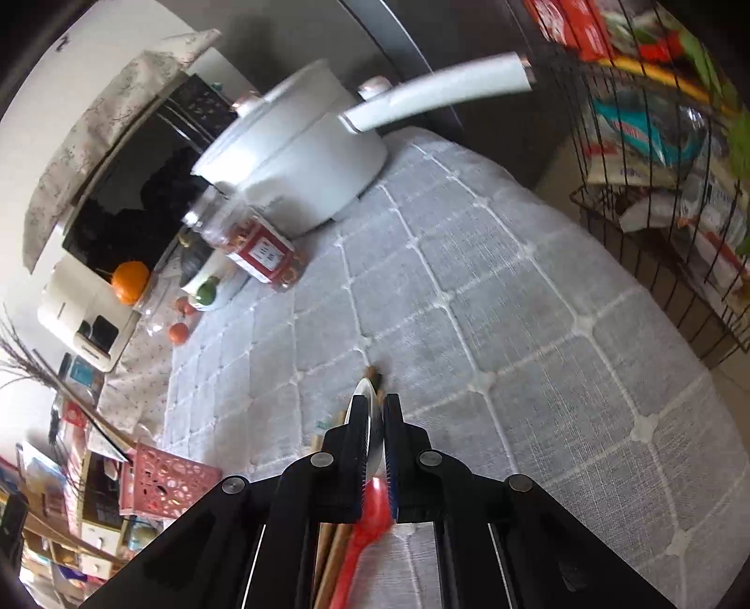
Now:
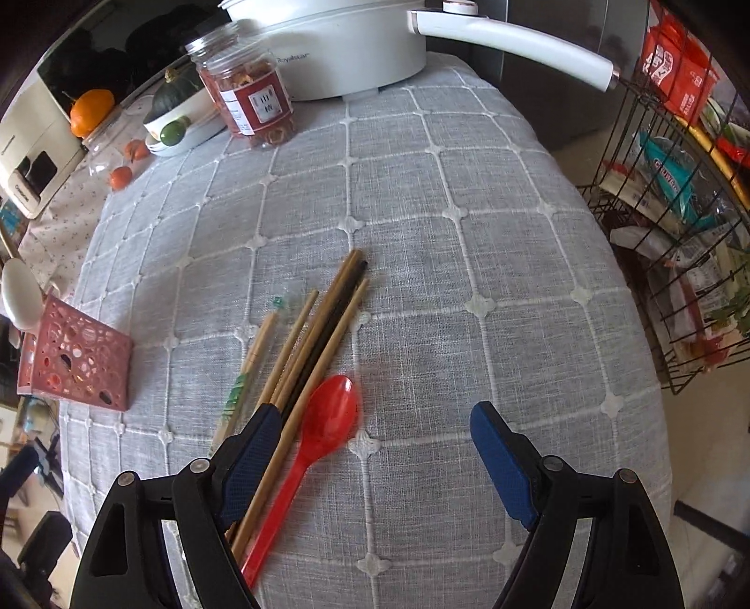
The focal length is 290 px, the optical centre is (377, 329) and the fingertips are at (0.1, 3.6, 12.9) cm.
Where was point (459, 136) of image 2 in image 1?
[431, 215]
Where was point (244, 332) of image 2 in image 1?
[301, 453]
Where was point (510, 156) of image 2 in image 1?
[480, 212]
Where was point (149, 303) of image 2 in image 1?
[227, 440]
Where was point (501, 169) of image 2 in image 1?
[475, 232]
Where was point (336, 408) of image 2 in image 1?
[374, 503]
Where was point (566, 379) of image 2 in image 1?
[586, 421]
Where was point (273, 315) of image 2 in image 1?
[318, 436]
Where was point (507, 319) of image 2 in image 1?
[511, 385]
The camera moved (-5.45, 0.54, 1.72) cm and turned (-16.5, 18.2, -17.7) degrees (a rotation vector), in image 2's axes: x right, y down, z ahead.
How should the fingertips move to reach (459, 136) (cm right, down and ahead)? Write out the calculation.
Match in image 1: (431, 215)
Lens distortion: too large to triangulate
Depth ≈ 20.4 cm
Right of the camera ≈ 7.2 cm
Down from the camera ≈ -16.9 cm
From the fingertips = (right, down, depth) - fingertips = (7.2, -16.9, 20.4) - (0.1, 3.6, 12.9) = (7.1, -20.5, 7.5) cm
Would closing now pinch that exact spot? no
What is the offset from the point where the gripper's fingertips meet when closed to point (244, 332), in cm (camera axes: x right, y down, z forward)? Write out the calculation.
Match in image 1: (301, 453)
Lens distortion: small
Corrected for the turn = (301, 453) rotated by (16.5, -18.2, 17.7) degrees = (174, 330)
Disparity in x = 174 - 244 = -70 px
Pixels from centre = 174 - 377 = -203 px
Depth = (focal length · move right - pixels from centre · move ahead) / disparity = (290 · (-5.45) - (-203) · 1.72) / (-70) = (-1580.5 - (-349.16)) / (-70) = -1231.34 / (-70) = 17.6 cm
Right of the camera ≈ -8.7 cm
Down from the camera ≈ 0.2 cm
From the fingertips = (right, down, depth) - fingertips = (-8.7, 0.2, 17.6) - (0.1, 3.6, 12.9) = (-8.8, -3.4, 4.7) cm
Would closing now pinch that exact spot? no
